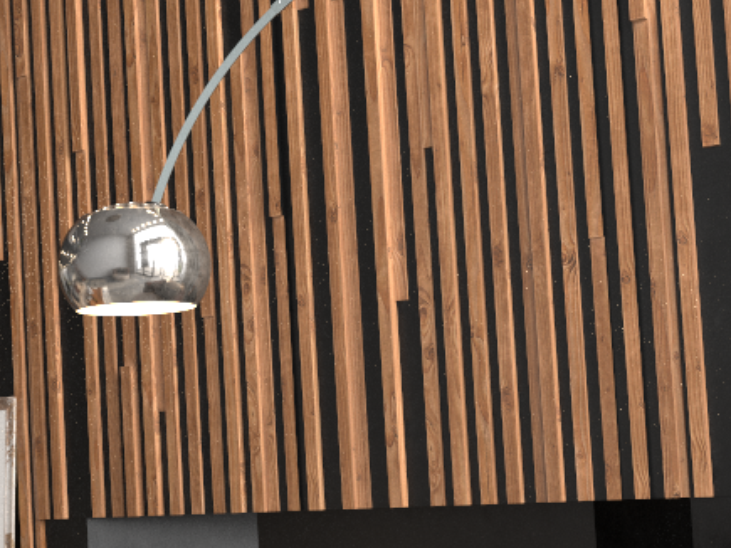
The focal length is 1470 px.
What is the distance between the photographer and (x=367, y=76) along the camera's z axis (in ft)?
15.2

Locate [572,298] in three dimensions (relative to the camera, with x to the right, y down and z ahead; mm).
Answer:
(590, 73, 4275)

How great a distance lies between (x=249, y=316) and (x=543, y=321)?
3.35ft

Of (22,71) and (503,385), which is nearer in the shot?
(503,385)

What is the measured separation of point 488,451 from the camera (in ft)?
14.3

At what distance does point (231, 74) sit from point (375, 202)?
0.72m

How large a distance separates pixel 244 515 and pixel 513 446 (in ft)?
4.39

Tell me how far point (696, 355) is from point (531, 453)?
0.56m

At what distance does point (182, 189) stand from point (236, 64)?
451mm

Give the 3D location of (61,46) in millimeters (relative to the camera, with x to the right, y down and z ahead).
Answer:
(-1089, -812, 5273)

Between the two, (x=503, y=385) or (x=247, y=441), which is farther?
(x=247, y=441)

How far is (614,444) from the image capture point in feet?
13.7

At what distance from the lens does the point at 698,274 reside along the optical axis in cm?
412

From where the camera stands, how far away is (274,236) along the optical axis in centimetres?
478

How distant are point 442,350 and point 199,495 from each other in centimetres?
100

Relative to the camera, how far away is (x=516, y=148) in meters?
4.40

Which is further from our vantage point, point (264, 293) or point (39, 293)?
point (39, 293)

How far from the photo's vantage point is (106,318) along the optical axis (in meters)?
5.09

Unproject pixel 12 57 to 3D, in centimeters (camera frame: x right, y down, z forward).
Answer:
(-130, -79, 541)

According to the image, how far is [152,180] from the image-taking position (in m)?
5.05

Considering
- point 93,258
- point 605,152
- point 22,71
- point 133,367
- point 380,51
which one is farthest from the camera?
point 22,71

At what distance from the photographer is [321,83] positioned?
472cm

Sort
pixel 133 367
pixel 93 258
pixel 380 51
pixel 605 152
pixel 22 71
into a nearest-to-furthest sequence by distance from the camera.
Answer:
pixel 93 258
pixel 605 152
pixel 380 51
pixel 133 367
pixel 22 71
